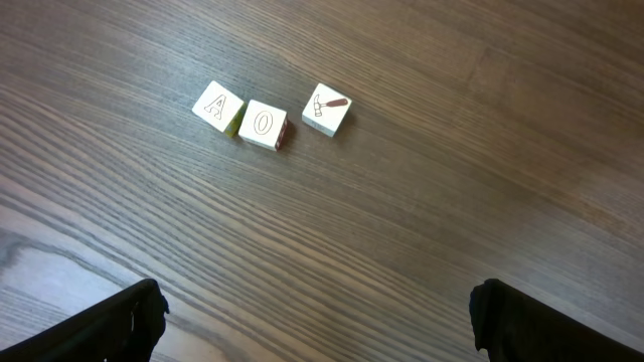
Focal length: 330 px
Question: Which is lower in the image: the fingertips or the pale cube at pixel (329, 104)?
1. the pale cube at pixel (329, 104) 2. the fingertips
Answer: 2

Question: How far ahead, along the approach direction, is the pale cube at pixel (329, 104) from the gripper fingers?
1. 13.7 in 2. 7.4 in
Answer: 2

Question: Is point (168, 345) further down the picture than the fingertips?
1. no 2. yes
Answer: 2

